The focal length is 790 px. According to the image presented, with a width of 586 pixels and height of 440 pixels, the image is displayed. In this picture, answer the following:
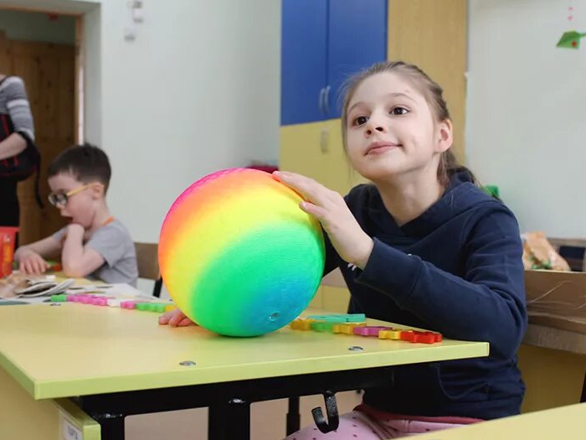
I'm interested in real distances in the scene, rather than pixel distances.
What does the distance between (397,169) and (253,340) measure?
1.47 feet

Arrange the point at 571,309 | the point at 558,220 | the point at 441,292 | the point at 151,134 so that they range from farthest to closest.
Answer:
the point at 151,134 > the point at 558,220 > the point at 571,309 > the point at 441,292

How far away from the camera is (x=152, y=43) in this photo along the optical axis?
227 inches

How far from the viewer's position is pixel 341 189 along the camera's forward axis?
448 cm

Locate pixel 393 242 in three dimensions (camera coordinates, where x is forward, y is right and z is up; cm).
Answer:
(152, 19, -4)

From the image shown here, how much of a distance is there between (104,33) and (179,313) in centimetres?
468

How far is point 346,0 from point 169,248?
3635mm

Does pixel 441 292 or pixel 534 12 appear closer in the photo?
pixel 441 292

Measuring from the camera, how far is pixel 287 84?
5.10 meters

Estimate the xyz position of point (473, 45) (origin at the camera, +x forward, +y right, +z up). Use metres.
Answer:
(4.24, 0.97, 0.94)

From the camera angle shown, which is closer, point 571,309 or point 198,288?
point 198,288

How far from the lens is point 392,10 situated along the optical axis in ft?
13.8

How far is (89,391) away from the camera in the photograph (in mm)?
859

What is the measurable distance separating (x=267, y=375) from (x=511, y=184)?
326cm

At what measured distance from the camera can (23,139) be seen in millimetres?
3795

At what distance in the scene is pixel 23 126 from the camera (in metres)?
3.79

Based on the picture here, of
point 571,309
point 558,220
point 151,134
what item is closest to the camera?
point 571,309

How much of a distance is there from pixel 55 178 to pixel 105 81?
9.75 ft

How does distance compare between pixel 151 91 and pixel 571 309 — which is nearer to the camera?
pixel 571 309

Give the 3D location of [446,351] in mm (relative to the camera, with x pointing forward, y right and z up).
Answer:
(1108, 216, -185)

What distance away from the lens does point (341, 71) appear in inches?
179

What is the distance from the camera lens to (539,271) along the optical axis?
1575 mm

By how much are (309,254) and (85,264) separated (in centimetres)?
162
